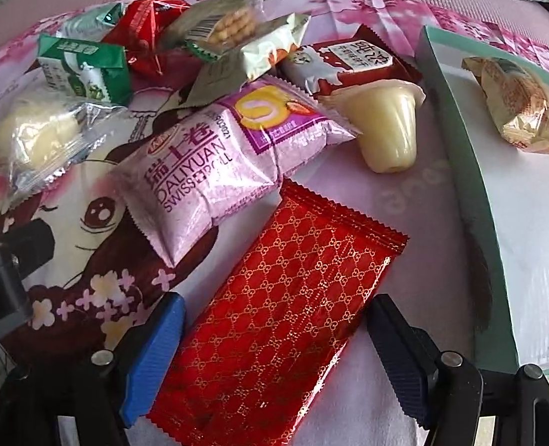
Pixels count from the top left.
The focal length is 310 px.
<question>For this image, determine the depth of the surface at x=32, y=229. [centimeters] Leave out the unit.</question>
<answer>9.5</answer>
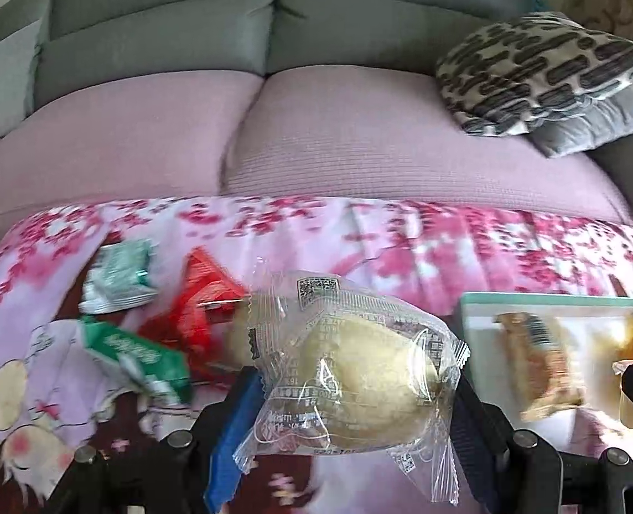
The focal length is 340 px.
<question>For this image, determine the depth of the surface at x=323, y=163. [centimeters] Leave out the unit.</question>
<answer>42.5</answer>
